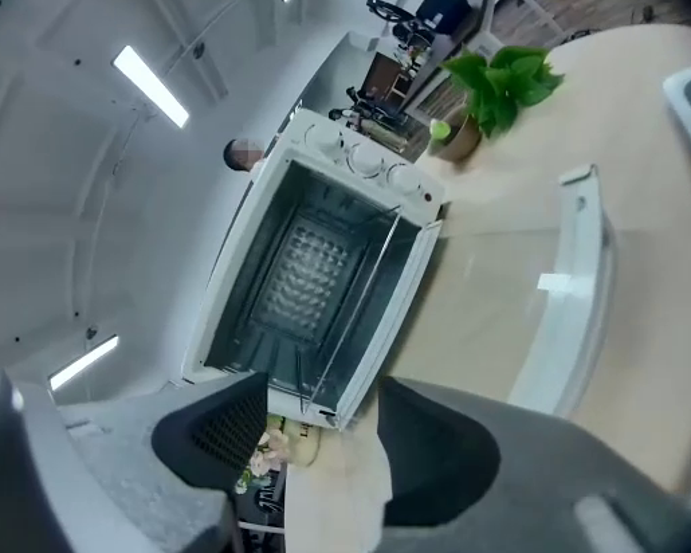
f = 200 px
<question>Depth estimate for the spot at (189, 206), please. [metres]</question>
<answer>Roughly 2.613 m.</answer>
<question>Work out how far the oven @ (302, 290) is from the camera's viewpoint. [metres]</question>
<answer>It's 0.498 m away.</answer>
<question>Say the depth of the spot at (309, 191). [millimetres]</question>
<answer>The depth is 328 mm.</answer>
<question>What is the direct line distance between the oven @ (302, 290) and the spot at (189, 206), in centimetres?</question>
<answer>Roughly 339.7 cm in a straight line.</answer>
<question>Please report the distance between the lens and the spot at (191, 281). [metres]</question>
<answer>Depth: 2.797 m.</answer>
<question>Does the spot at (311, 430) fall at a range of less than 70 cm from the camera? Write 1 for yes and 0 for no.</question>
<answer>1</answer>
